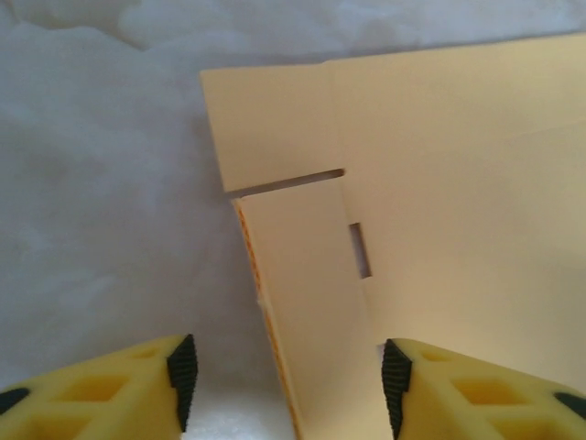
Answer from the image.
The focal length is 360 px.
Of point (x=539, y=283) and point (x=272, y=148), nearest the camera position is point (x=272, y=148).
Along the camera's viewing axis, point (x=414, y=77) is 144 mm out.
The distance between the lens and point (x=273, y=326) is 115 mm.
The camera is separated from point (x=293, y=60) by 130 mm.
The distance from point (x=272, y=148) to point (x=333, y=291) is 53 mm.
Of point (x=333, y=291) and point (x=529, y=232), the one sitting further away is point (x=529, y=232).
